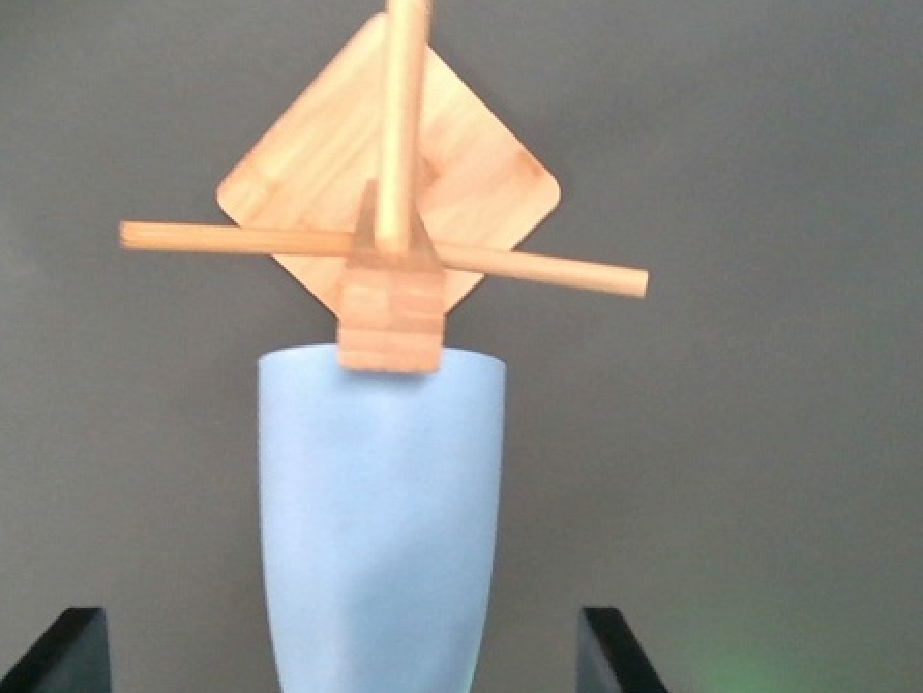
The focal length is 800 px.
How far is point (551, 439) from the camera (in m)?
0.562
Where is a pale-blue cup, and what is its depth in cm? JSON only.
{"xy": [381, 464], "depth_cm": 21.3}
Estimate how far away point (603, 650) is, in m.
0.132
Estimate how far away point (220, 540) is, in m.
0.581
